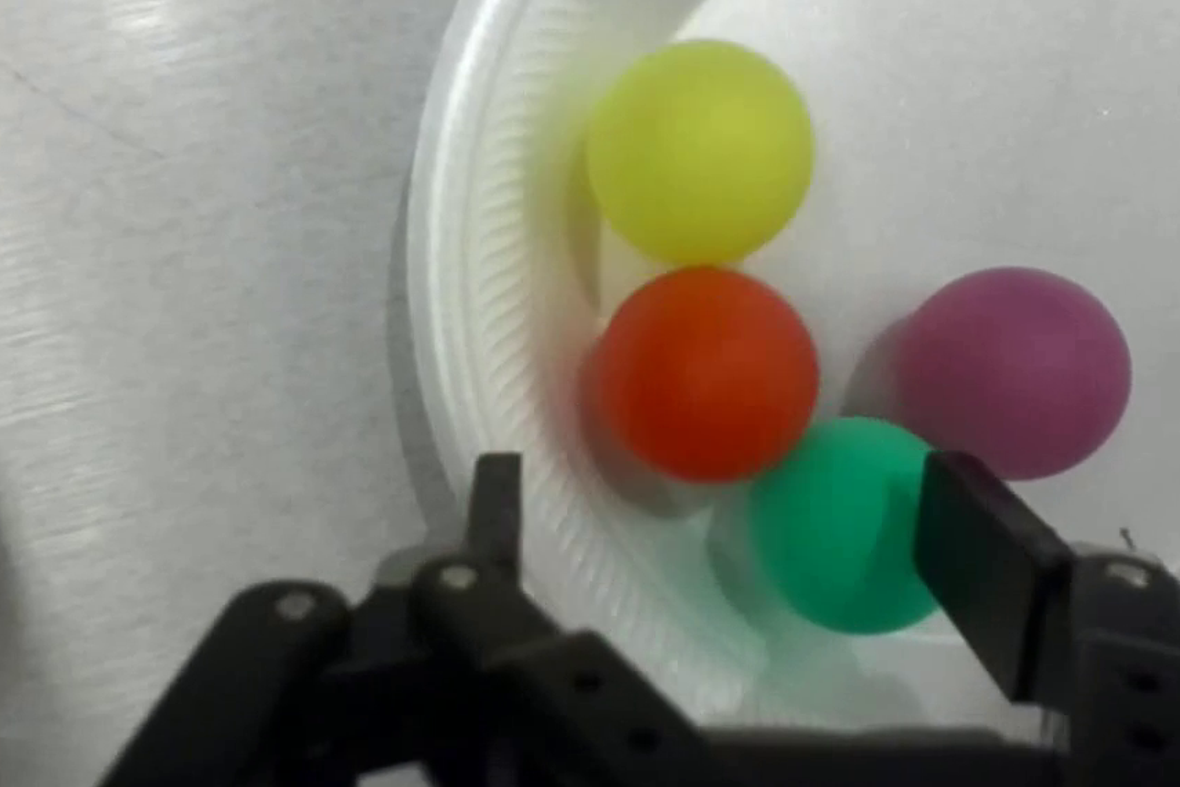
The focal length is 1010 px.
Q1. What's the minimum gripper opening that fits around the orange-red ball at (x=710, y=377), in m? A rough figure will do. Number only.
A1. 0.04

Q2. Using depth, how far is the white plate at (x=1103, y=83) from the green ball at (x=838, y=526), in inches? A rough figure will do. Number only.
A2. 4

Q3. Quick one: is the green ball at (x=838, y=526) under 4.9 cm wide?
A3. yes

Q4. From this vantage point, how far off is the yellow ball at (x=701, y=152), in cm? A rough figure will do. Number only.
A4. 16

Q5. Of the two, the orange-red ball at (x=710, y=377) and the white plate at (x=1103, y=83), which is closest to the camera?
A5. orange-red ball

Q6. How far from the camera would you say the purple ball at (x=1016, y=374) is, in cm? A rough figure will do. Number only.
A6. 17

